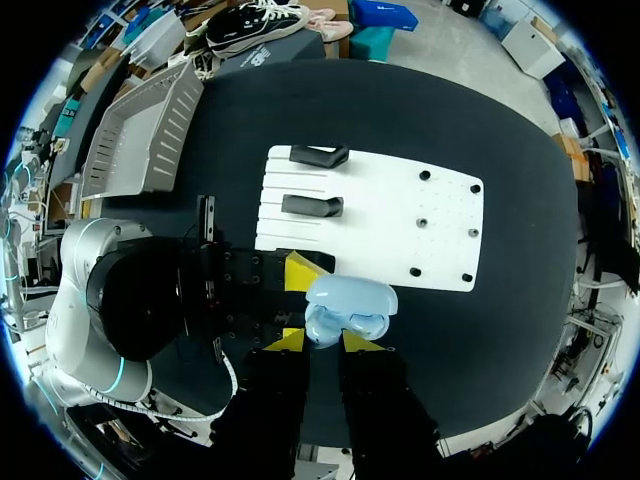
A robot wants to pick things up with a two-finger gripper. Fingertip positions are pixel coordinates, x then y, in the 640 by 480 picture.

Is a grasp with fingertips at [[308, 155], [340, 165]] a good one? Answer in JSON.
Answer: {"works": false, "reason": "too_narrow"}

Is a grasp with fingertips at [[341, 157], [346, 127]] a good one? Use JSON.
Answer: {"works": false, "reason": "finger_hits_object"}

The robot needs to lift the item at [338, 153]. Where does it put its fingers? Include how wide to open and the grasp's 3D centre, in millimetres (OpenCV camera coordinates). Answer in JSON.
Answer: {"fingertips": [[318, 176], [322, 144]], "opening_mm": 42, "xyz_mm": [-5, -109, 237]}

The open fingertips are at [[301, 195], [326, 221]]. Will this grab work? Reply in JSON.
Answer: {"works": false, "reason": "finger_hits_object"}

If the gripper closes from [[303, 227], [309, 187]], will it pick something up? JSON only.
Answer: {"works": true}

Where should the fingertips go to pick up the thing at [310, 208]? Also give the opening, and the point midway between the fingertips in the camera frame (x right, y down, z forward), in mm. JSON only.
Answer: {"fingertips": [[311, 226], [316, 190]], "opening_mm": 43, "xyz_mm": [-12, -50, 241]}

